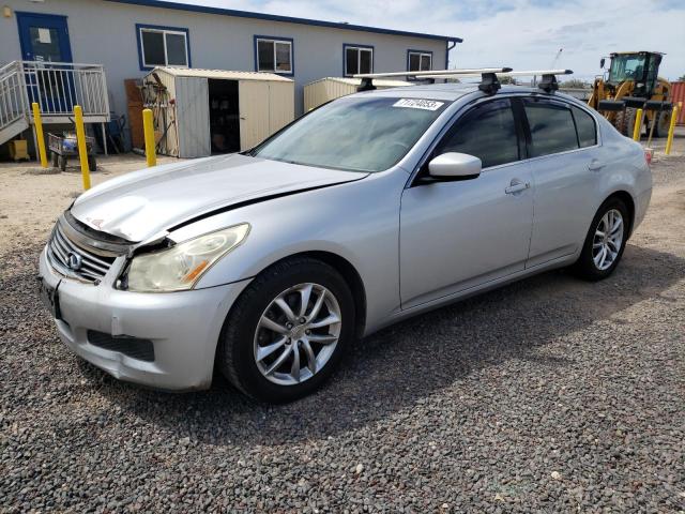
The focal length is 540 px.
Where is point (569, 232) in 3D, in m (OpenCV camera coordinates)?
(1.74, -0.18, 4.13)

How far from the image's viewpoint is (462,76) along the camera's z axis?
13.5ft

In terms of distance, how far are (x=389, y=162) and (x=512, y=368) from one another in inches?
54.9

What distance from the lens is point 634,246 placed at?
5789 mm

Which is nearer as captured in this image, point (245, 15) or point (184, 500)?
point (184, 500)

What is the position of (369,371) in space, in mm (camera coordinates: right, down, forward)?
(155, 648, 3076)

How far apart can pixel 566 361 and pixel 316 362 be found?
153 cm

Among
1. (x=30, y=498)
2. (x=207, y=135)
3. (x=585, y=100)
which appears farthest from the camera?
(x=585, y=100)

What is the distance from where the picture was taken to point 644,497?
7.05 ft

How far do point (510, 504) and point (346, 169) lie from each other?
1.94 meters

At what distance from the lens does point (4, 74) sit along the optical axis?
41.2 feet

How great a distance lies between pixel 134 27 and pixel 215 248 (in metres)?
14.7

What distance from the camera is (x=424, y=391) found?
113 inches

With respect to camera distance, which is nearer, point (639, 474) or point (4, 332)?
point (639, 474)

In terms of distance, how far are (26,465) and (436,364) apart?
2.09 m

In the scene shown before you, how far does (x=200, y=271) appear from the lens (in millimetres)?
2373

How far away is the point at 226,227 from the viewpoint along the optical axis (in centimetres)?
251

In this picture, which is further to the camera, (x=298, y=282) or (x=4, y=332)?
(x=4, y=332)

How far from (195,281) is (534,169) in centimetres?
255

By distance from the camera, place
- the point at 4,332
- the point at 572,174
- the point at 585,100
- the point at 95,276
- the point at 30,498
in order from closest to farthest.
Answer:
1. the point at 30,498
2. the point at 95,276
3. the point at 4,332
4. the point at 572,174
5. the point at 585,100

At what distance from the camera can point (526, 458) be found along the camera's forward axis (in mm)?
2361

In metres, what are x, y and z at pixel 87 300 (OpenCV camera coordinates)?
(-1.16, 0.20, 2.46)

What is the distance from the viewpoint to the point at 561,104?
13.9 ft
